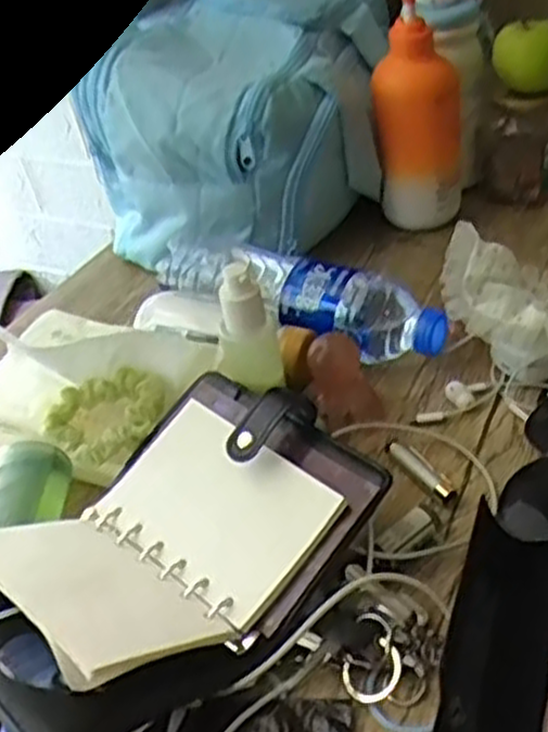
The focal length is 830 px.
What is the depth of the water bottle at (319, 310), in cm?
61.9
